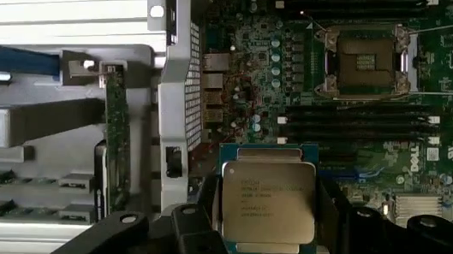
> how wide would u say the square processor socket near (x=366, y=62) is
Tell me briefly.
The estimated width of the square processor socket near (x=366, y=62) is 8.0 centimeters.
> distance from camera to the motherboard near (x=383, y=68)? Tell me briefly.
The motherboard near (x=383, y=68) appears at a camera distance of 34.2 centimeters.
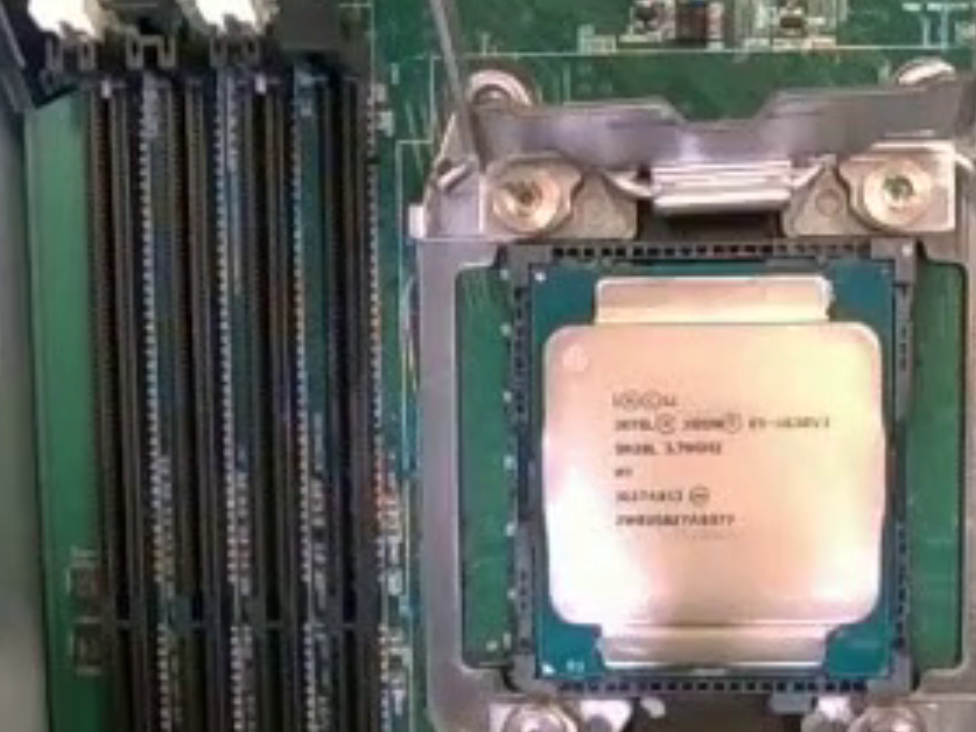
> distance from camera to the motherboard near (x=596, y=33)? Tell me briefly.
The motherboard near (x=596, y=33) appears at a camera distance of 17.9 centimeters.
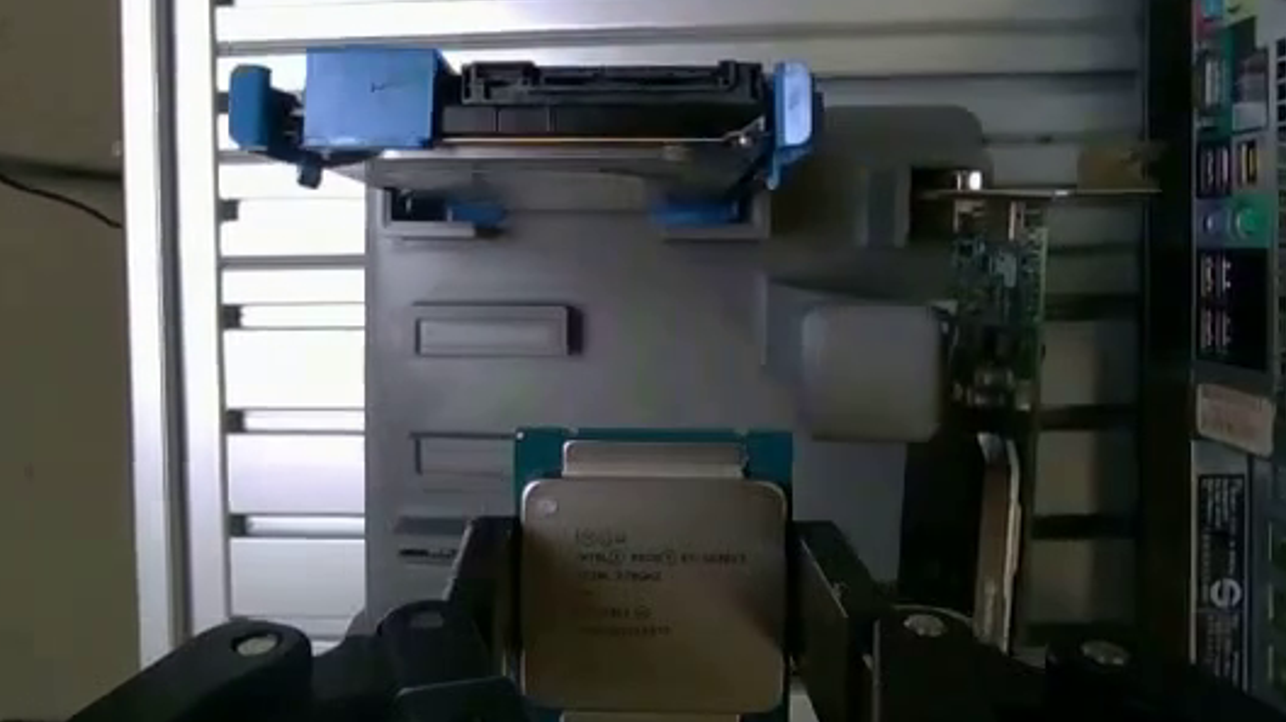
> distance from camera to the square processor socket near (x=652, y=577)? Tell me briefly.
The square processor socket near (x=652, y=577) appears at a camera distance of 13.6 centimeters.
